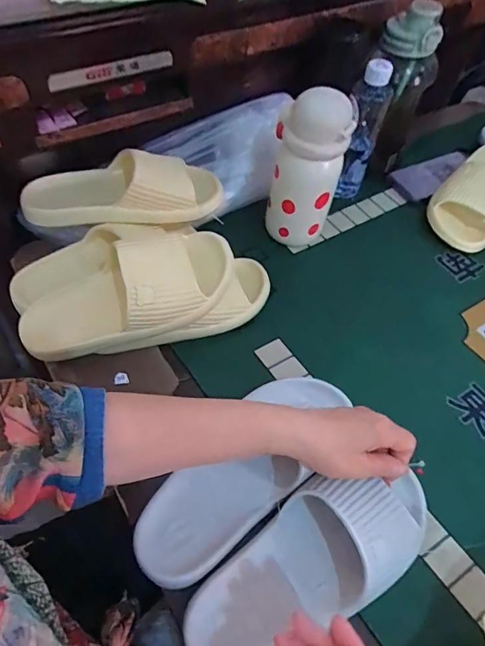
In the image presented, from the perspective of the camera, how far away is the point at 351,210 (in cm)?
73.8

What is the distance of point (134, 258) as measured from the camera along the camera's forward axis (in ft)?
1.460

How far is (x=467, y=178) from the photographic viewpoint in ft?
2.283

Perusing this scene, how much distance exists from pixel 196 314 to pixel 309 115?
10.84 inches

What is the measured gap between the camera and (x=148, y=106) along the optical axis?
1.891ft

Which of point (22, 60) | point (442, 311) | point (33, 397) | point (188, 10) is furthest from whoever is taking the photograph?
point (442, 311)

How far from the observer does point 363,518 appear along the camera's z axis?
346mm

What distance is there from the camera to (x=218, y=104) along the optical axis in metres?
0.629

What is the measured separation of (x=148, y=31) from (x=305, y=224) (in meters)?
0.294

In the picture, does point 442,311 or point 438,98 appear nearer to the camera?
point 442,311

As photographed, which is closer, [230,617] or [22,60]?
[230,617]

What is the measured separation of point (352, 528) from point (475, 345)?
1.113 ft

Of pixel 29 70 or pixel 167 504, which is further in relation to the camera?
pixel 29 70

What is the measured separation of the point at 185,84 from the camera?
59.1 centimetres

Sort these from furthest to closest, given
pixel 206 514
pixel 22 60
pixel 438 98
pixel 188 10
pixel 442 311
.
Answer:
pixel 438 98 > pixel 442 311 > pixel 188 10 > pixel 22 60 > pixel 206 514

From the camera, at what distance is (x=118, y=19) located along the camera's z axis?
0.483 meters

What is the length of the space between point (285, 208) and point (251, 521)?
415mm

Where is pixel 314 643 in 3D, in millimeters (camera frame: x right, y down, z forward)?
(47, 209, 257)

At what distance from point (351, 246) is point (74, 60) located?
1.409ft

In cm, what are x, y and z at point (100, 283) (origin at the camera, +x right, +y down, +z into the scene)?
(-16.5, -4.4, 48.6)

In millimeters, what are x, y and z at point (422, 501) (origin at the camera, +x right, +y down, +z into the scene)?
(173, 174, 407)

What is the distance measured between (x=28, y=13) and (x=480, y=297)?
25.18 inches

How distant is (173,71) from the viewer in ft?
1.868
